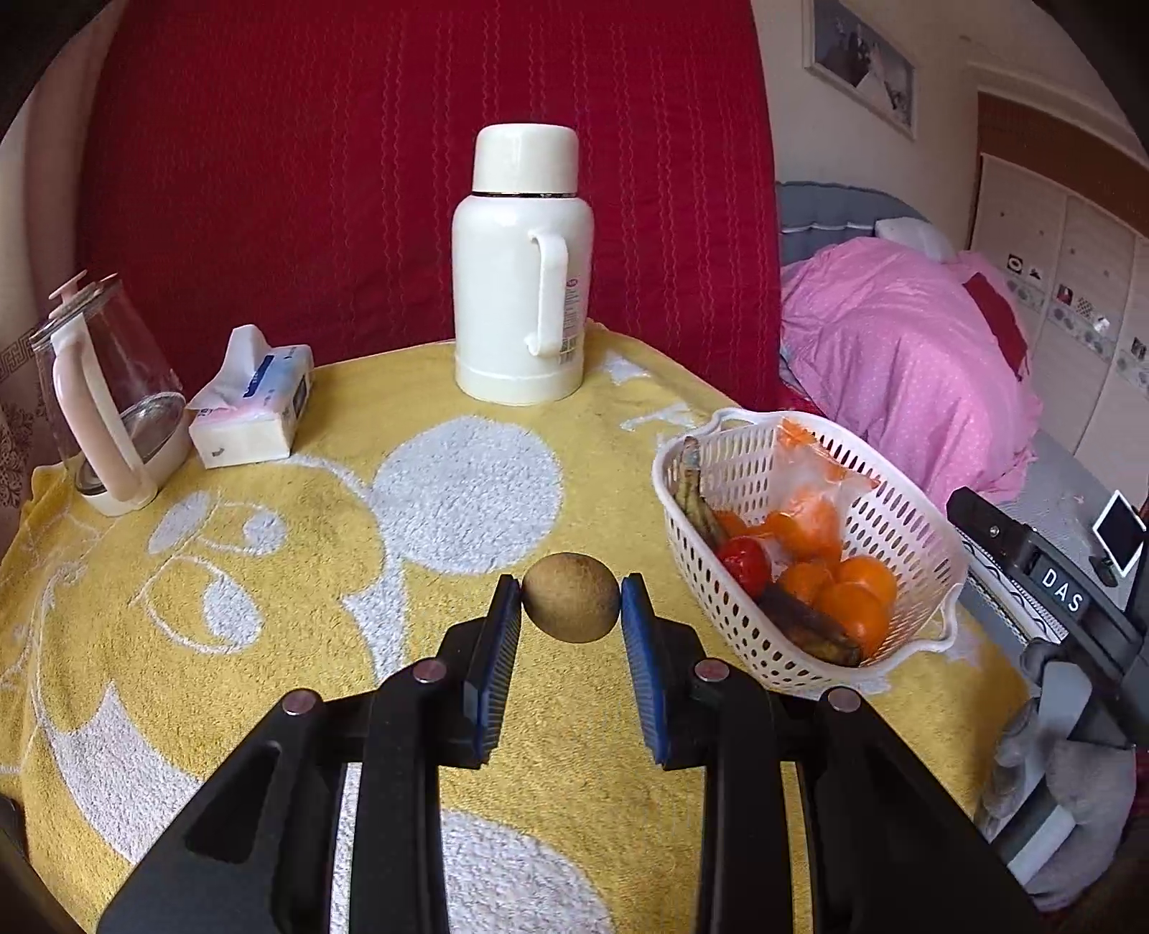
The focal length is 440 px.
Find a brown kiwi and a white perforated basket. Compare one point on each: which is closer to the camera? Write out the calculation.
Brown kiwi: at (571, 597), depth ≈ 11.7 cm
White perforated basket: at (913, 532), depth ≈ 21.2 cm
Comparison: 11.7 < 21.2
Closer to the camera: brown kiwi
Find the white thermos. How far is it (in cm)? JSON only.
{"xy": [521, 259], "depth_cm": 30.7}
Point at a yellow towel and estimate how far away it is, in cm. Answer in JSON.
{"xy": [360, 575], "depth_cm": 23.2}
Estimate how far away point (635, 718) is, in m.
0.18
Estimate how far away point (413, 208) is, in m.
0.69
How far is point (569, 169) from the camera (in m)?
0.30
